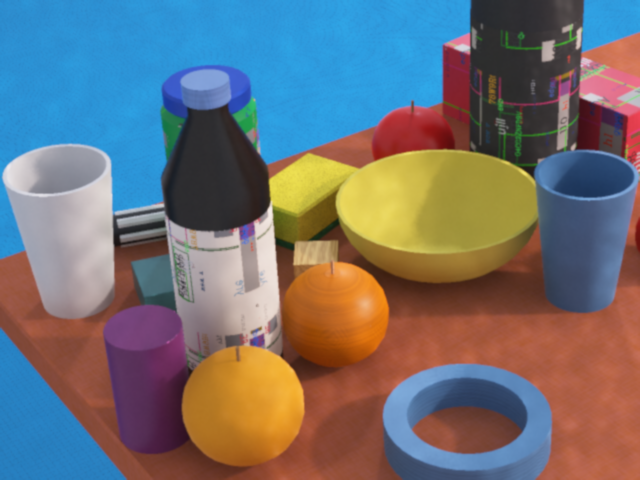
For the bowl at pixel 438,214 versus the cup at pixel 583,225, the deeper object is the bowl.
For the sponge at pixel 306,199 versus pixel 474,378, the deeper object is the sponge at pixel 306,199.
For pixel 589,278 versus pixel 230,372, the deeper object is pixel 589,278.
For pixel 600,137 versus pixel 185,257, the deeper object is pixel 600,137.
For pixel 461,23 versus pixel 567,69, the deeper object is pixel 461,23.
